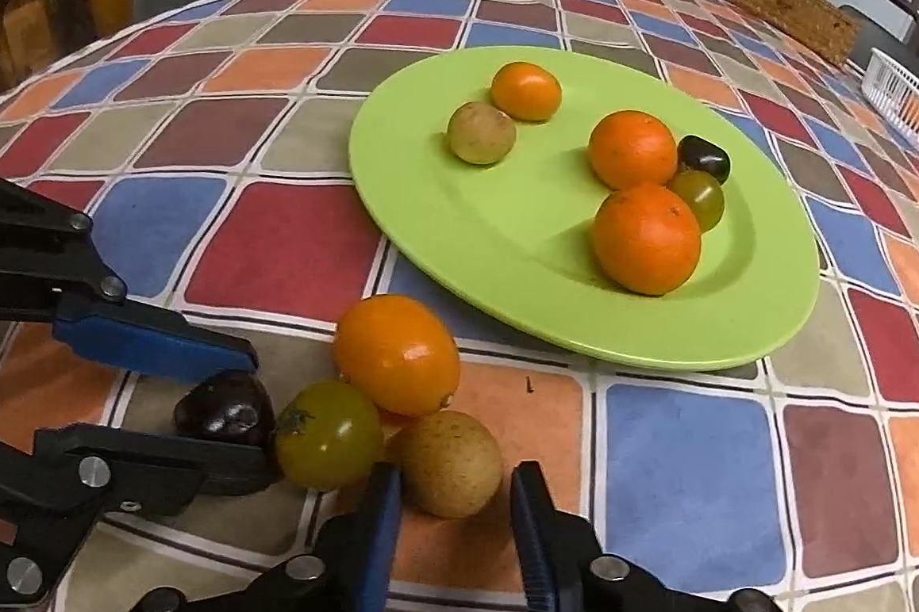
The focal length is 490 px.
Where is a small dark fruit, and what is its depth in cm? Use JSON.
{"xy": [230, 407], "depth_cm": 11.6}
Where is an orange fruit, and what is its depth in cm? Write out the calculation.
Pixel: (393, 346)
Opposite edges: (348, 310), (449, 398)
Size in pixels = √((449 − 348)² + (398 − 310)²) = 134 px
True size ≈ 3.7 cm
Distance from the camera = focal length × true size / size in pixels = 490 × 3.7 / 134 = 13.5 cm
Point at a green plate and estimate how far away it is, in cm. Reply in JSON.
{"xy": [503, 235], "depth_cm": 17.8}
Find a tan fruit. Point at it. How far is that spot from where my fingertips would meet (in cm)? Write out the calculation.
Where the fingertips would meet: at (459, 478), depth ≈ 12.9 cm
Tan fruit: at (450, 457), depth ≈ 11.5 cm
Forward = object depth − fingertip depth = 11.5 − 12.9 = -1.4 cm
Right of the fingertips ≈ -0.2 cm
Down from the fingertips ≈ -0.9 cm
Distance = √(forward² + right² + down²) = √((-1.4)² + (-0.2)² + (-0.9)²) = 1.7 cm
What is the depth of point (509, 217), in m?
0.187
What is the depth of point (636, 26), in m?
0.376
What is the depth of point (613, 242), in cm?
15.5
